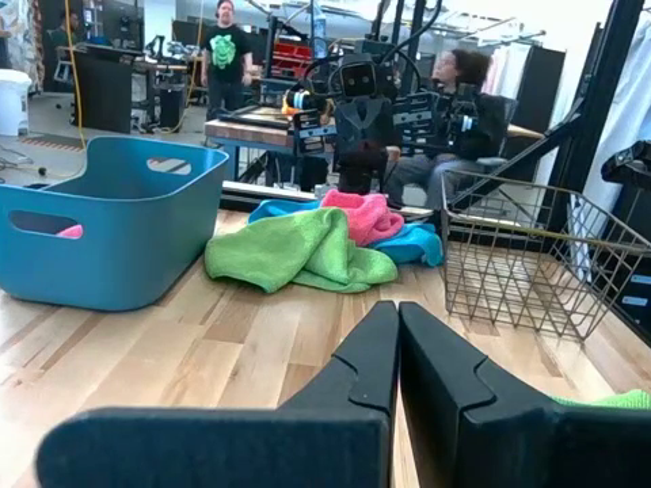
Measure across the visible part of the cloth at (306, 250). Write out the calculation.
True span ≈ 20.5 cm
Endpoints: (205, 250), (372, 250)
Span in pixels = 372 - 205 = 167 px
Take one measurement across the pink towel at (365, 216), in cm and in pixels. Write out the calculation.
True span ≈ 9.3 cm
Endpoints: (345, 193), (386, 238)
Span in pixels = √((386 - 345)² + (238 - 193)²) = 61 px
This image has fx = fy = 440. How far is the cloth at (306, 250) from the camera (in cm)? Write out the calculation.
Depth = focal length × true span / span in pixels = 440 × 20.5 / 167 = 54.0 cm
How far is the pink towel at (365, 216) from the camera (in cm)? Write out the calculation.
Depth = focal length × true span / span in pixels = 440 × 9.3 / 61 = 67.1 cm
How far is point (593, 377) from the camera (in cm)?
43.5
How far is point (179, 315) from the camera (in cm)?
44.0
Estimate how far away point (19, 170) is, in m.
3.601
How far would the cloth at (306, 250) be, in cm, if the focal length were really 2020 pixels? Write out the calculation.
Depth = focal length × true span / span in pixels = 2020 × 20.5 / 167 = 248.0 cm
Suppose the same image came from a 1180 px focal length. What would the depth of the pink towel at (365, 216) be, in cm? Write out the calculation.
Depth = focal length × true span / span in pixels = 1180 × 9.3 / 61 = 179.9 cm
